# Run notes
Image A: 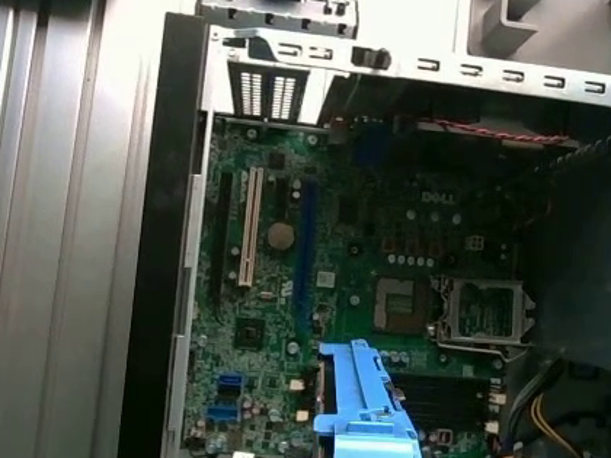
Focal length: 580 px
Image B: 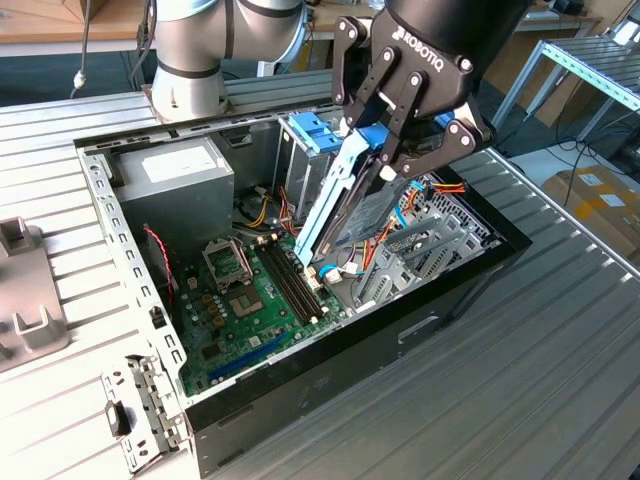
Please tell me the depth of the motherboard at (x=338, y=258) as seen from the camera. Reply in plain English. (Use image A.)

It's 0.430 meters away.

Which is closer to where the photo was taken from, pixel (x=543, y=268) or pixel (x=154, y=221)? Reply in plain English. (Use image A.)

Pixel (x=154, y=221) is closer to the camera.

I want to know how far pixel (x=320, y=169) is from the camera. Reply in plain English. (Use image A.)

About 0.435 meters from the camera.

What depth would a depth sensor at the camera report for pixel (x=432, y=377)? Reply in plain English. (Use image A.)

0.422 meters.

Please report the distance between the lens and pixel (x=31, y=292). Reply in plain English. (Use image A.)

Close to 0.427 meters.

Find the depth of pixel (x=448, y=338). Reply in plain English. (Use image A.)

It's roughly 0.423 meters from the lens.

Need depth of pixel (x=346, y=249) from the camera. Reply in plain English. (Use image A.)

Estimated at 0.430 meters.

